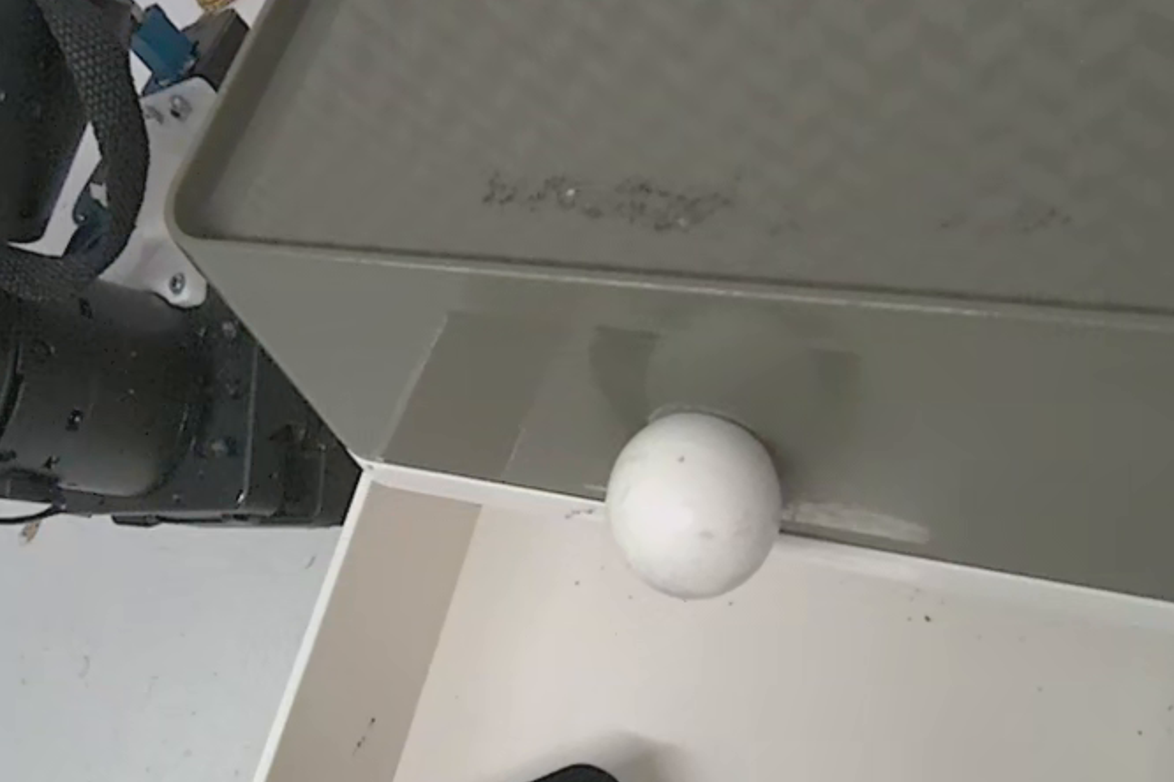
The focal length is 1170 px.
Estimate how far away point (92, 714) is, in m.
0.441
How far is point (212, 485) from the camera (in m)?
0.349
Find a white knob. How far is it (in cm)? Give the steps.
Location: (691, 501)
Endpoints: (631, 567), (758, 440)
Size in pixels = √((758 - 631)² + (567 - 440)²) = 180 px
Physical size ≈ 2.7 cm
Distance = focal length × physical size / size in pixels = 1170 × 2.7 / 180 = 17.6 cm
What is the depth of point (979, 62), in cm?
17.0
